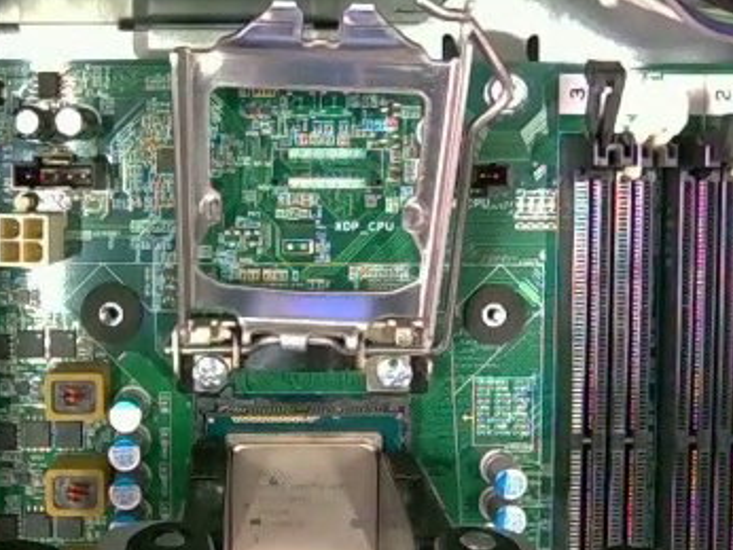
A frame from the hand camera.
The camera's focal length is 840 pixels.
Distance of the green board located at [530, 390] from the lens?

6.8 inches

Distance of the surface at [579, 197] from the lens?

6.5 inches

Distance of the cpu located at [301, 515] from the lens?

6.3 inches

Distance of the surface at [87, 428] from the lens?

6.4 inches

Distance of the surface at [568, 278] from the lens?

6.7 inches

